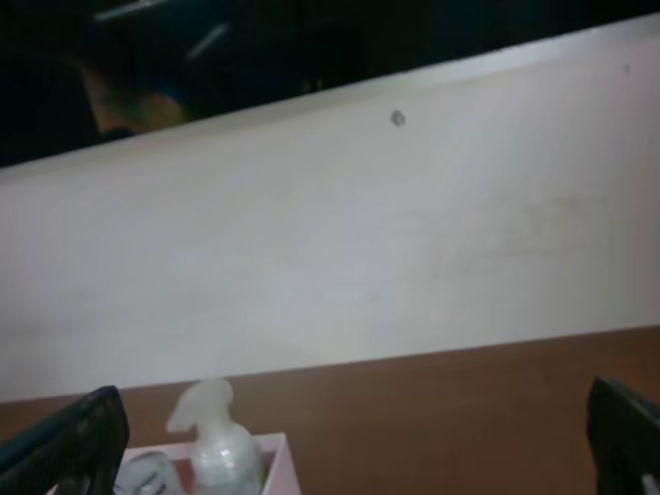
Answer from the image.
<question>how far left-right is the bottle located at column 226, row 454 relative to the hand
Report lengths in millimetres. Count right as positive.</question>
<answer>-76</answer>
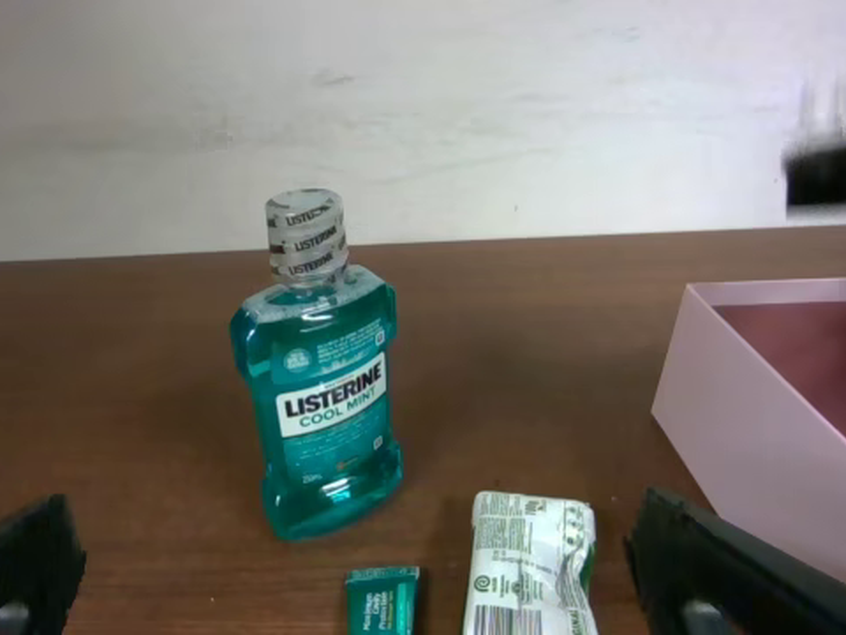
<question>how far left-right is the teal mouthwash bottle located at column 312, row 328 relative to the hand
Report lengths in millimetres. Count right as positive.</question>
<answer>-19</answer>
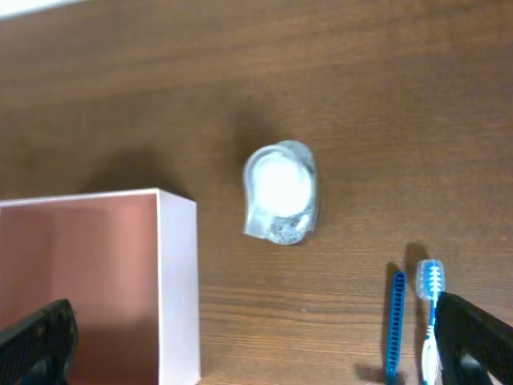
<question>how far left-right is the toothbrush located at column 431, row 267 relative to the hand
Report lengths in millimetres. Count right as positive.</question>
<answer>169</answer>
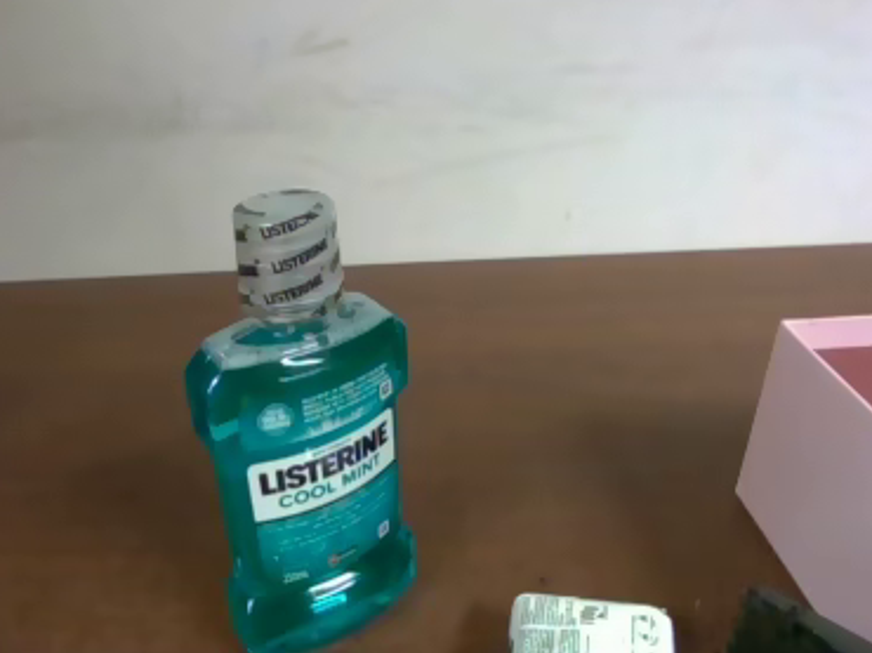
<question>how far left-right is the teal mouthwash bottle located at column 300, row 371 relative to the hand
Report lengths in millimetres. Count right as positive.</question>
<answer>-19</answer>
